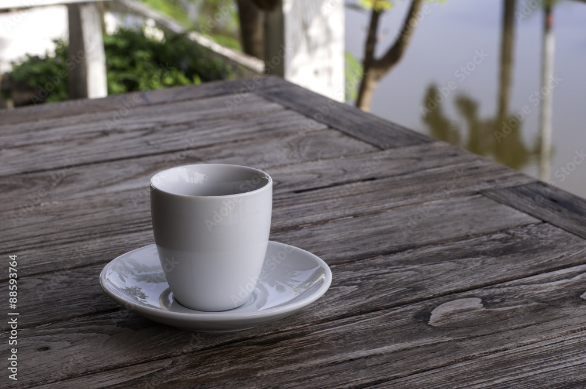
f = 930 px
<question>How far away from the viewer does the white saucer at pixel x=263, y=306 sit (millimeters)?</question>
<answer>That's 603 millimeters.</answer>
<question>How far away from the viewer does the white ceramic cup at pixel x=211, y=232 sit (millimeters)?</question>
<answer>That's 576 millimeters.</answer>
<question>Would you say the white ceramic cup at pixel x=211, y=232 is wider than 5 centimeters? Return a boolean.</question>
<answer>true</answer>
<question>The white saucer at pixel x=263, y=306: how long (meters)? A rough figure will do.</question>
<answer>0.15 meters, roughly.</answer>
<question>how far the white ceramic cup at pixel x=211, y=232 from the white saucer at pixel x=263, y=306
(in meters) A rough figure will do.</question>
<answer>About 0.06 meters.</answer>
